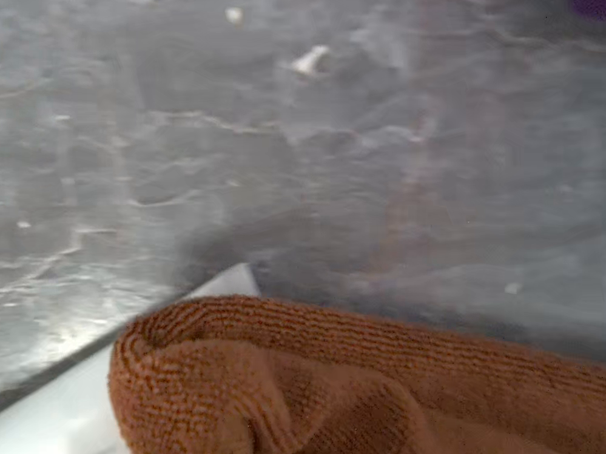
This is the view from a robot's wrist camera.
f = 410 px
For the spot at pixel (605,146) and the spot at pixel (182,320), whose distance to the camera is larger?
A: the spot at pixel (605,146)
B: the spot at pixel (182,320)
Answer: A: the spot at pixel (605,146)
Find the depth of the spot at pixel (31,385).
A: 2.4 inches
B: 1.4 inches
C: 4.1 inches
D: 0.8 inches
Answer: C: 4.1 inches
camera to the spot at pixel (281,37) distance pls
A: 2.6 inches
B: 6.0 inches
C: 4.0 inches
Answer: C: 4.0 inches
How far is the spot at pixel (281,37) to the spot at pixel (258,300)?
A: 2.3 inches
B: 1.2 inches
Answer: A: 2.3 inches
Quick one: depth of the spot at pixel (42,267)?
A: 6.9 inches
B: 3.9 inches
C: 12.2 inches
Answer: B: 3.9 inches
